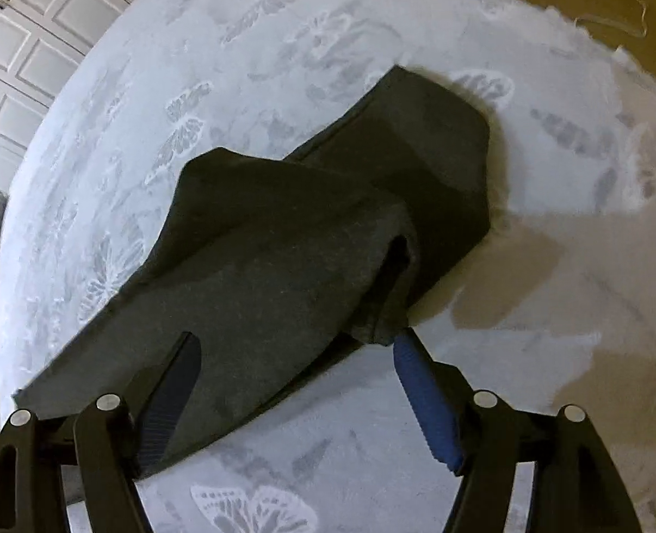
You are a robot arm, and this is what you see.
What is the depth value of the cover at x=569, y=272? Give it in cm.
approximately 12 centimetres
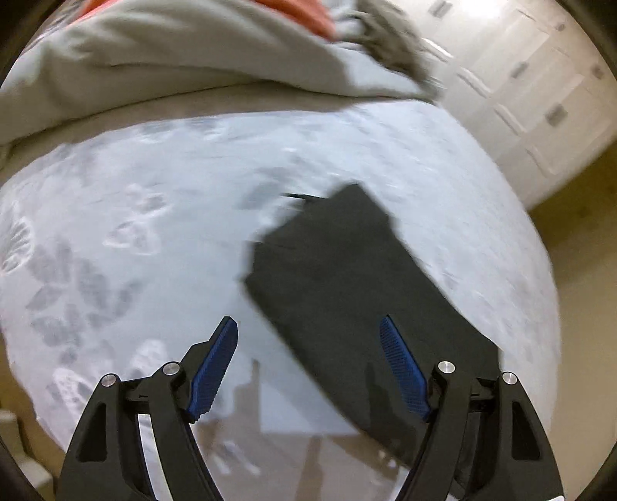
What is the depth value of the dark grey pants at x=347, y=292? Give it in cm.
approximately 20 centimetres
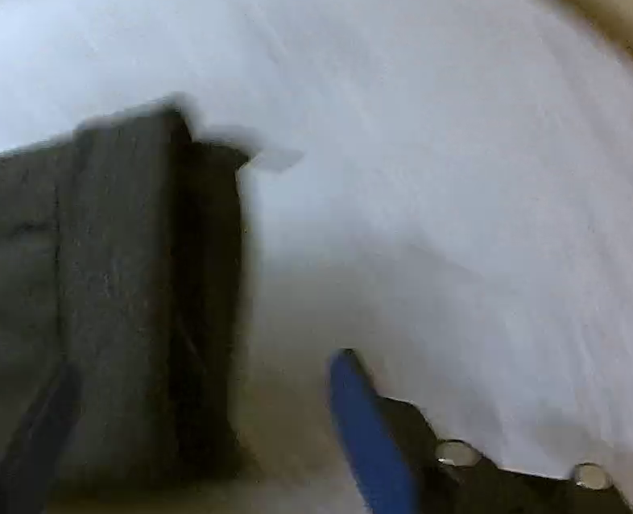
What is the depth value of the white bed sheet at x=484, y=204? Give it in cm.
approximately 31 centimetres
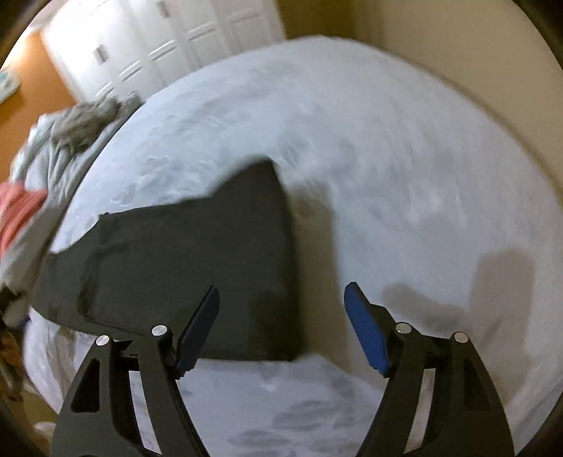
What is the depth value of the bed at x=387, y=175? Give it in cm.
approximately 21 centimetres
